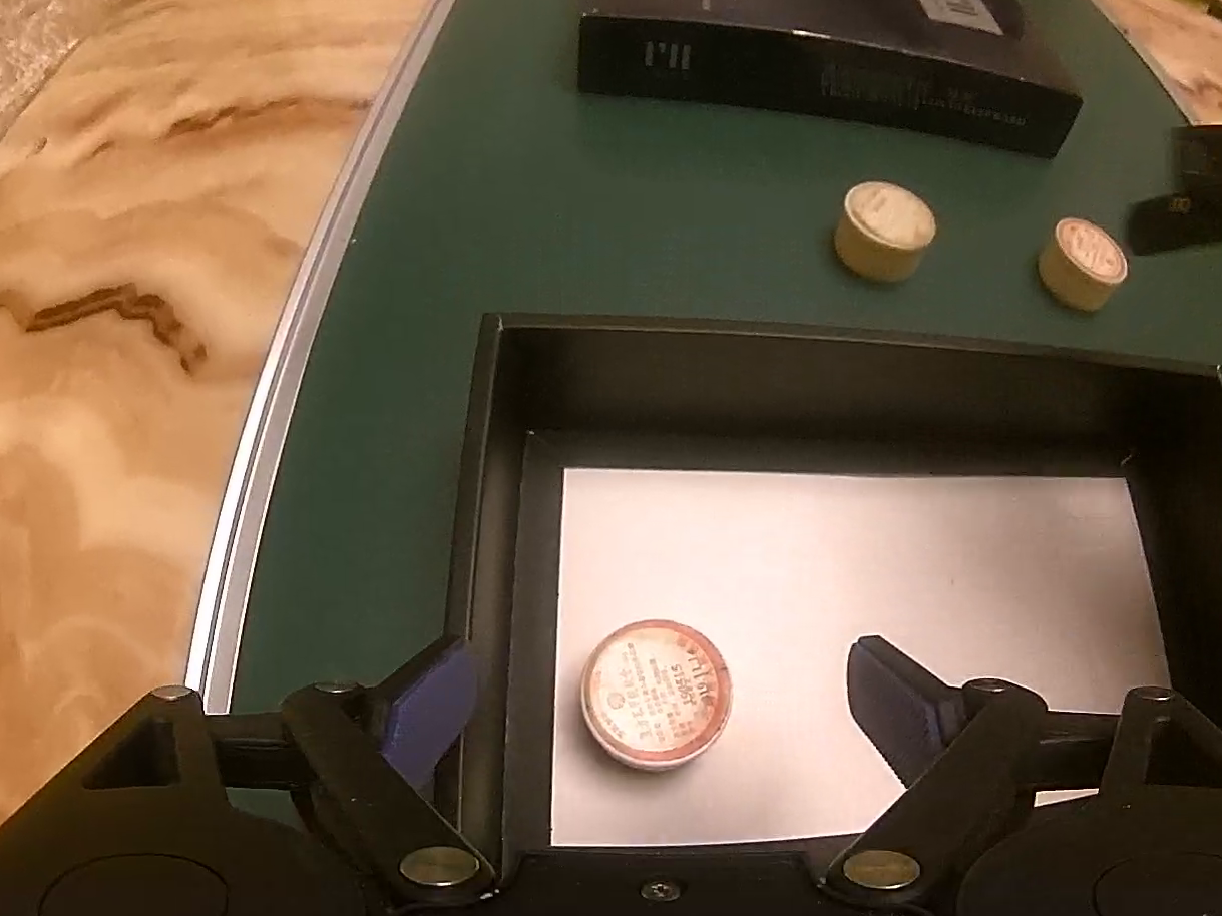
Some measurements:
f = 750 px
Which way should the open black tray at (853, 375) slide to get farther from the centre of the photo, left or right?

Right.

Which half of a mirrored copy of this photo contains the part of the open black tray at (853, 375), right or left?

Left.

